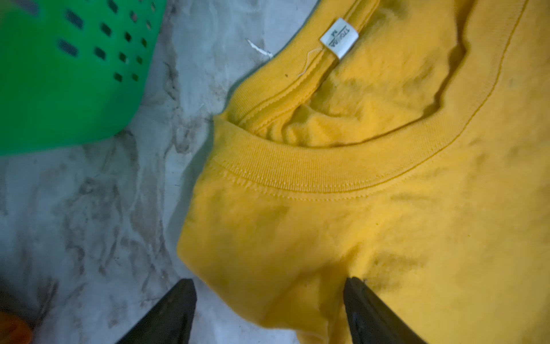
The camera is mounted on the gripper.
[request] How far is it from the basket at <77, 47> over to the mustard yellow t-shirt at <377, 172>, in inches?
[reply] 5.1
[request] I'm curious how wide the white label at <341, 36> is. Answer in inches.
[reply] 0.6
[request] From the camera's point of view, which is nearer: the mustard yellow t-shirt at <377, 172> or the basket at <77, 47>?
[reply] basket
